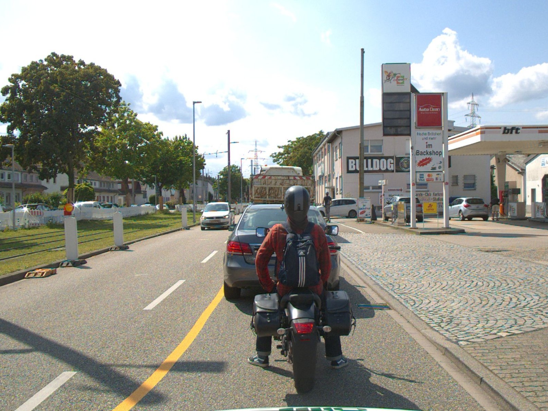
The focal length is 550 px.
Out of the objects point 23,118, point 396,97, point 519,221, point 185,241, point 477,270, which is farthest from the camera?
point 23,118

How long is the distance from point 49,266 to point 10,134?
31337 millimetres

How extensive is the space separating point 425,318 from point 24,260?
1249cm

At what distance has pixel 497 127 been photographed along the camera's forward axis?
2823cm

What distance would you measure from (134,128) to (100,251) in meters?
42.7

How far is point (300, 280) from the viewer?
457 cm

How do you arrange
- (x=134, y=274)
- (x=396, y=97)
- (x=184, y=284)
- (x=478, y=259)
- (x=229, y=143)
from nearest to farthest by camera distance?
(x=184, y=284) < (x=134, y=274) < (x=478, y=259) < (x=396, y=97) < (x=229, y=143)

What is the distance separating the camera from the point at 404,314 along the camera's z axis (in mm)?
7618

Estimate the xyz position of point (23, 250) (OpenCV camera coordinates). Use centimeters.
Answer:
(-868, 150, 1951)

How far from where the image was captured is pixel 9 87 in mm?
40550

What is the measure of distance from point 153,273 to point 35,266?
3301 mm

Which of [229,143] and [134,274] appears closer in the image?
[134,274]

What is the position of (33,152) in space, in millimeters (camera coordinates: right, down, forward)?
(-16354, -3406, 38266)

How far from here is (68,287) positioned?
10.7m

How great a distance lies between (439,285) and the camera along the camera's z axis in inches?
384

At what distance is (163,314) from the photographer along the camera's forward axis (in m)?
7.60

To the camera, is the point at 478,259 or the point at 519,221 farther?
the point at 519,221

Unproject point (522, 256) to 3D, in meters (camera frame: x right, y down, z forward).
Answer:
(6.14, 1.20, 13.48)

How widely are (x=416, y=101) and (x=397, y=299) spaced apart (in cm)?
1852

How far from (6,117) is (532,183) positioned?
42905 millimetres

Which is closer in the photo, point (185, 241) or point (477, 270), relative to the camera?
point (477, 270)

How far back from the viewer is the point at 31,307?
8.63m

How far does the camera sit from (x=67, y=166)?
140 ft
